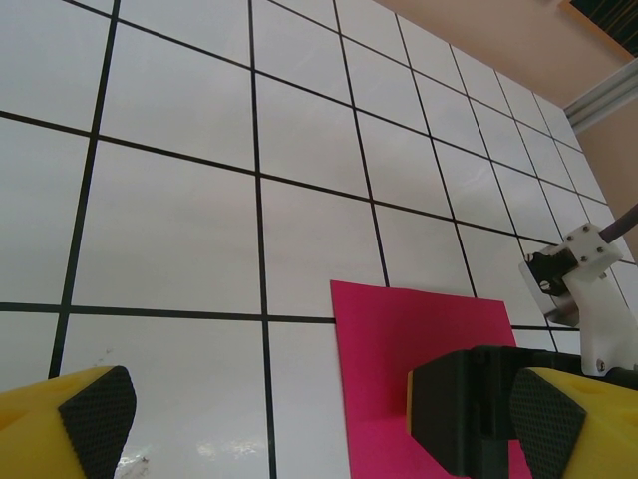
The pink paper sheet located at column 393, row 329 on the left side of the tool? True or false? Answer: false
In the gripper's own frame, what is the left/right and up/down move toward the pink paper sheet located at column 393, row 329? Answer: 2.0 inches right; 4.1 inches down
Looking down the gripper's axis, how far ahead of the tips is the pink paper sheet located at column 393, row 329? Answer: ~5.9 inches
